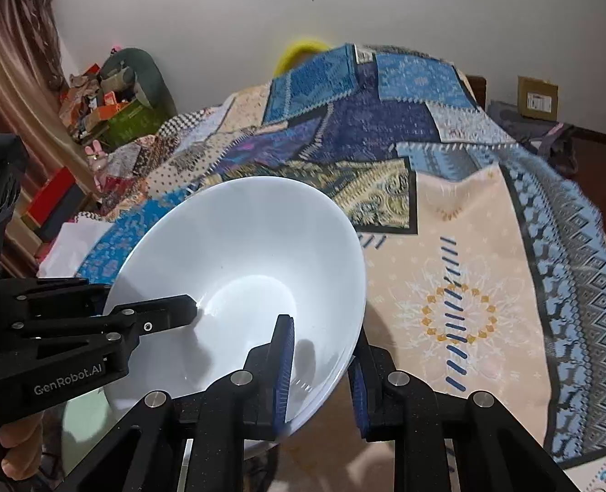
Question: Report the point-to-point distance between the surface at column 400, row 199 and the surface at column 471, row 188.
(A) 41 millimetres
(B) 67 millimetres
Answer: B

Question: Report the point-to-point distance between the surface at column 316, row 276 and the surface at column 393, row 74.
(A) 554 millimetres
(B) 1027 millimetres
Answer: A

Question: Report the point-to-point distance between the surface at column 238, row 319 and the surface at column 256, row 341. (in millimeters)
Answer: 20 millimetres.

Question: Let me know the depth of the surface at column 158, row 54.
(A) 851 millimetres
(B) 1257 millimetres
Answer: B

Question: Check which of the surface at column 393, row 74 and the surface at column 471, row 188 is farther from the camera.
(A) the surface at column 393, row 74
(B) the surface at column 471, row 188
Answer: A

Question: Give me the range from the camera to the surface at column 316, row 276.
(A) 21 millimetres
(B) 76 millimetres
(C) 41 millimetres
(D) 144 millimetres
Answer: D

